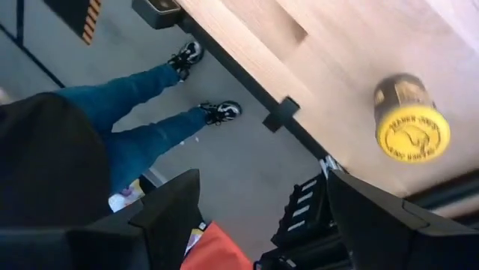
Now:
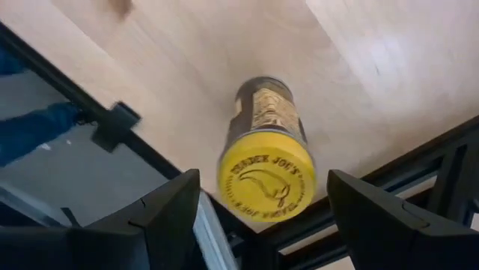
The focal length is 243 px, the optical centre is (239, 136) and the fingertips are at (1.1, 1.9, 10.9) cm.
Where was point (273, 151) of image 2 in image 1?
[419, 113]
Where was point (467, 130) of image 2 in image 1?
out of view
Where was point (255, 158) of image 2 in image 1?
[406, 119]
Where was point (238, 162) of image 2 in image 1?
[394, 121]
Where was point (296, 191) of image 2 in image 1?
[434, 141]
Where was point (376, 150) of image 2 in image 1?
out of view
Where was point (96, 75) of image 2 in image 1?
[274, 79]
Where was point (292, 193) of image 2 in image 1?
[431, 142]
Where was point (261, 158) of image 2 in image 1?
[410, 118]
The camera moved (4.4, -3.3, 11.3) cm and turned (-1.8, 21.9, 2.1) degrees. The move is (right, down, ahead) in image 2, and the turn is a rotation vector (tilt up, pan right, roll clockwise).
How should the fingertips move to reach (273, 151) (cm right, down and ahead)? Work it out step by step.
Same point in image 1: (419, 113)
Lens distortion: small
Corrected for the turn = (419, 113) rotated by (1.8, -21.9, -2.1) degrees = (302, 106)
Parallax in y = 106 - 151 = -45 px
Pixels from centre = 106 - 136 = -30 px
Depth = (focal length × move down - pixels from centre × move ahead) / parallax = (243 × (-3.3) - (-30) × 11.3) / (-45) = (-801.9 - (-339)) / (-45) = -462.9 / (-45) = 10.3 cm
Right of the camera = (x - centre x) × depth / focal length = (273 - 239) × 10.3 / 243 = 1.4 cm
Down from the camera = (y - centre y) × depth / focal length = (151 - 136) × 10.3 / 243 = 0.6 cm
From the fingertips = (right, down, depth) - fingertips = (1.4, 0.6, 10.3) - (1.1, 1.9, 10.9) = (0.3, -1.3, -0.6) cm
Would closing now pinch that exact spot? maybe
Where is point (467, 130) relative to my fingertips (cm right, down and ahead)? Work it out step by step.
Same point in image 1: out of view, so can't triangulate
Estimated depth ≈ 20.1 cm
Right of the camera ≈ 19.0 cm
Down from the camera ≈ -0.4 cm
From the fingertips = (right, down, depth) - fingertips = (19.0, -0.4, 20.1) - (1.1, 1.9, 10.9) = (17.9, -2.3, 9.2) cm
Would closing now pinch that exact spot? no
